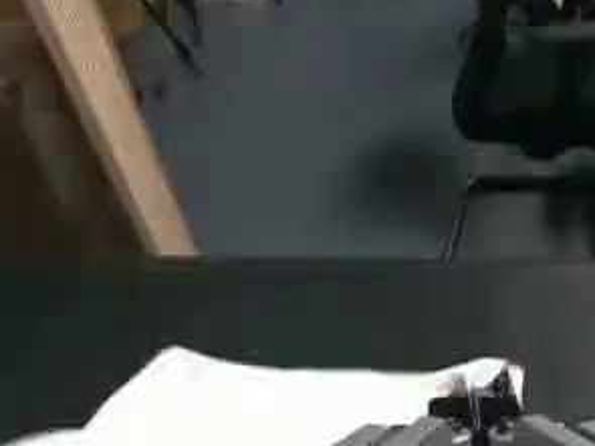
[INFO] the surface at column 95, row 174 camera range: 115.4cm
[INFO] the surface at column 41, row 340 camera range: 38.9cm
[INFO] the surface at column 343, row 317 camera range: 34.5cm
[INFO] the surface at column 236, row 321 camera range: 36.2cm
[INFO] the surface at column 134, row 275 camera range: 42.5cm
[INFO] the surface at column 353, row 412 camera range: 27.9cm
